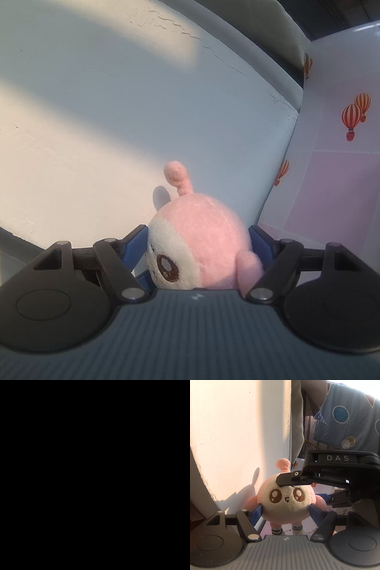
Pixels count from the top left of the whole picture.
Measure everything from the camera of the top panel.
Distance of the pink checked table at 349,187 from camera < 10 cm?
no
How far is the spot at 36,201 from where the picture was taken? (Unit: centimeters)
The depth is 15.9 cm.
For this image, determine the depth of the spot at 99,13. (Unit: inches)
It's roughly 5.4 in from the lens.
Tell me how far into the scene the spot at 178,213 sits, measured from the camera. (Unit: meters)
Looks like 0.120 m.
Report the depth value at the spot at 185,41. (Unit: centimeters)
About 17.6 cm.
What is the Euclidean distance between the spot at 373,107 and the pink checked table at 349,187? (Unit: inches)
About 3.6 in apart.
